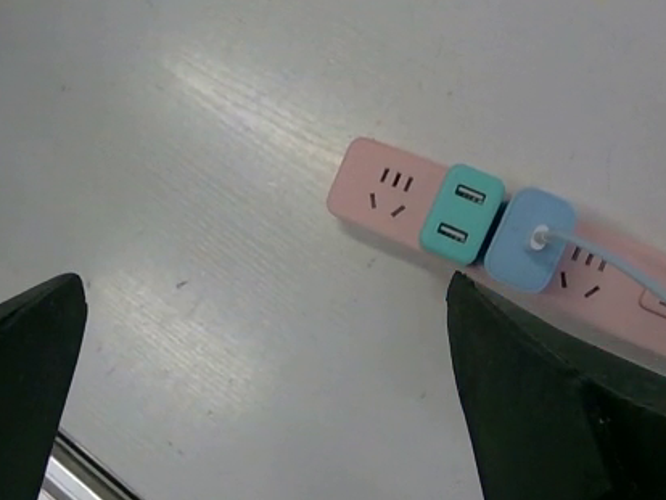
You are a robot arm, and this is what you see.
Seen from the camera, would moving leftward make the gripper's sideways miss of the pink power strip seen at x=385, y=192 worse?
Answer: Yes.
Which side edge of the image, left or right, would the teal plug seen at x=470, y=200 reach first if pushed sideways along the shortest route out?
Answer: Right.
